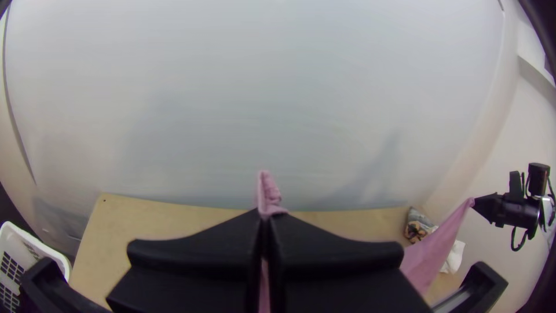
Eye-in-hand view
Camera distance of pixel [377, 143]? Approx. 50.1 centimeters.
Which is further into the scene, pixel [285, 219] or pixel [133, 144]? Pixel [133, 144].
How much is the distance from pixel [285, 219] to pixel [308, 95]? Approx. 35.5 centimeters.
Say the depth of pixel [386, 36]. Approx. 30.8 centimeters.
From this vantage point, how far off is pixel [308, 95]? Approx. 38.7 centimeters.
How far from the camera would you say pixel [205, 250] is? Approx. 4.3 centimeters.
